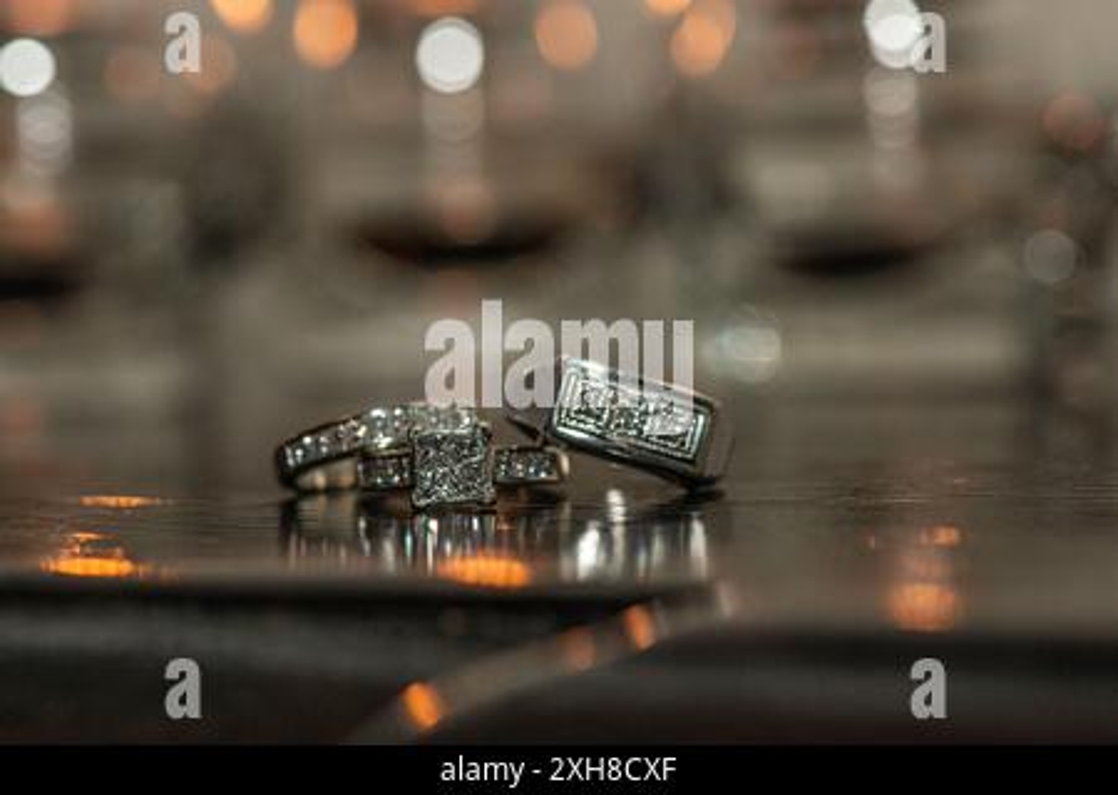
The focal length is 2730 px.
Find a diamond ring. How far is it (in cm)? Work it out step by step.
Position in the image: (632, 423)
Opposite edges: (510, 408), (731, 448)
Apparent size = sqrt((731 - 510)^2 + (448 - 408)^2) = 225 px
Real size ≈ 2.2 cm
Depth = focal length * real size / apparent size = 2730 * 2.2 / 225 = 26.7 cm
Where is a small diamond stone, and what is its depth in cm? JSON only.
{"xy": [453, 465], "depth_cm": 26.0}
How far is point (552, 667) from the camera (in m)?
0.207
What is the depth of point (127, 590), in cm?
22.0
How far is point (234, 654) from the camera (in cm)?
21.6
